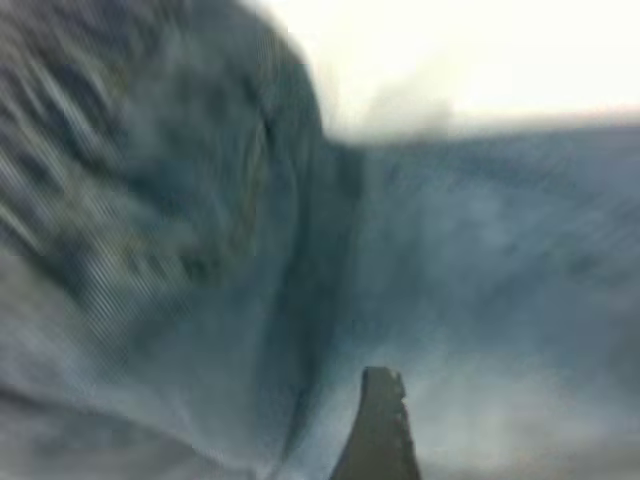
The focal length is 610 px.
[request] depth of the surface at column 579, row 153
In cm, please. Format: JSON
[reply] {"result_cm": 25.3}
[request] Would you say the surface at column 634, row 117 or the surface at column 377, row 113 is farther from the camera? Format: JSON
[reply] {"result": "surface at column 377, row 113"}
[request] Depth of the surface at column 634, row 188 from the viewer, in cm? Format: JSON
[reply] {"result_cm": 23.9}
[request] Which is more close to camera, the surface at column 552, row 83 or the surface at column 425, row 121? Format: JSON
[reply] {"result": "surface at column 552, row 83"}
[request] How far does the camera sit from the surface at column 356, row 124, in cm? Format: JSON
[reply] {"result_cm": 33.0}
[request] Not the pixel distance, the real one: how far is the surface at column 634, row 188 from the surface at column 634, row 117, in cm? Format: JSON
[reply] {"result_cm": 2.8}
